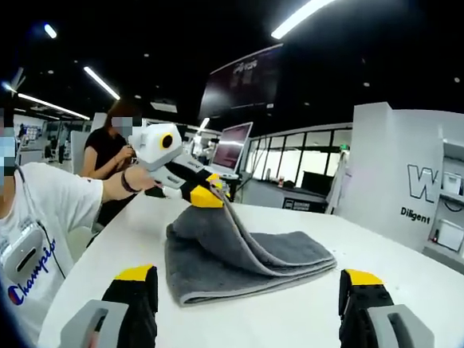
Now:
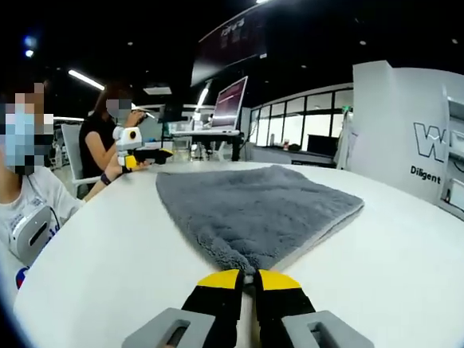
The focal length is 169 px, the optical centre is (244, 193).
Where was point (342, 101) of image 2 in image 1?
[340, 140]
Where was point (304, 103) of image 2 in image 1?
[303, 138]
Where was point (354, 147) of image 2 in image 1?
[347, 188]
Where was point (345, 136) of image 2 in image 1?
[339, 177]
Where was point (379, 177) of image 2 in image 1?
[368, 217]
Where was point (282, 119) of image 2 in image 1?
[280, 152]
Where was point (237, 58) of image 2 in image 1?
[245, 102]
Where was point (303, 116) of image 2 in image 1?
[301, 151]
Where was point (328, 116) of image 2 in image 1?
[325, 154]
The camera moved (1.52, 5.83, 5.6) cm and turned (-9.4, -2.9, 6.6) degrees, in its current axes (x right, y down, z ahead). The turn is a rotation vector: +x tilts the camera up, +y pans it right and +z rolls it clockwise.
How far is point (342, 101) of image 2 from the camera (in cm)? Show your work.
Match in image 1: (340, 140)
Lens distortion: too large to triangulate
Estimated depth ≈ 299.3 cm
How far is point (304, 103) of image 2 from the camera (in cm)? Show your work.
Match in image 1: (303, 138)
Lens distortion: too large to triangulate
Estimated depth ≈ 424.6 cm
